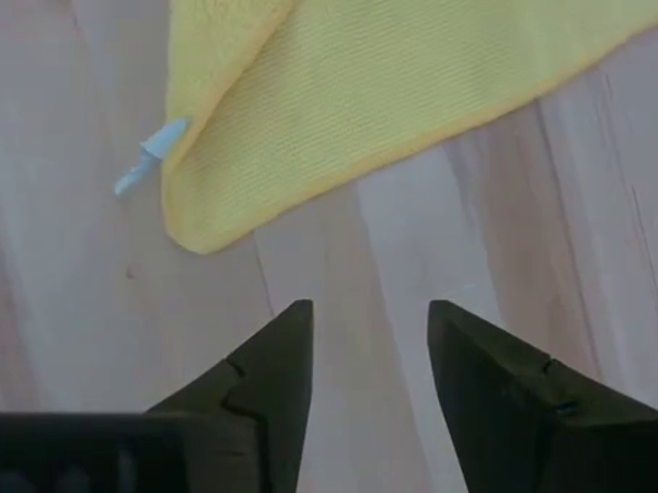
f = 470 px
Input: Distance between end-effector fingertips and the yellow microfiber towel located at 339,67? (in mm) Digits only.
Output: 110
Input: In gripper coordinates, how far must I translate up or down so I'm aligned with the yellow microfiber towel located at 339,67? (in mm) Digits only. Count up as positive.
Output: 53
